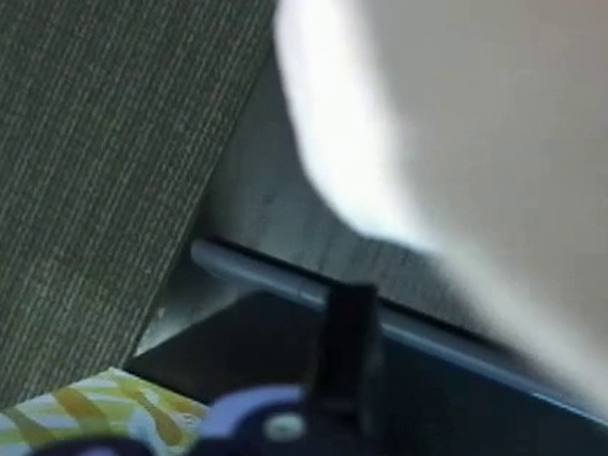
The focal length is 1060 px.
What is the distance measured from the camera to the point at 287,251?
33.4cm

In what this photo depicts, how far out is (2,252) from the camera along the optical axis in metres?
1.214

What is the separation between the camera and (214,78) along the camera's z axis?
1.124 m

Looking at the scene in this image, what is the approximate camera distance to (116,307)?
117.8 cm

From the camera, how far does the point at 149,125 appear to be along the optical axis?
115.0 cm

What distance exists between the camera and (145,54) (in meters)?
1.146

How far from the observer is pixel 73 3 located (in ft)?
3.825

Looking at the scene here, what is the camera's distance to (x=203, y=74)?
1.127m

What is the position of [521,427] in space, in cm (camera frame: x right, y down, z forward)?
(6.5, 6.0, 31.4)

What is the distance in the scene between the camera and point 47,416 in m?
0.302

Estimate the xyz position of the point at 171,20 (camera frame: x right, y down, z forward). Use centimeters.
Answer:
(-13.3, -21.4, 113.3)
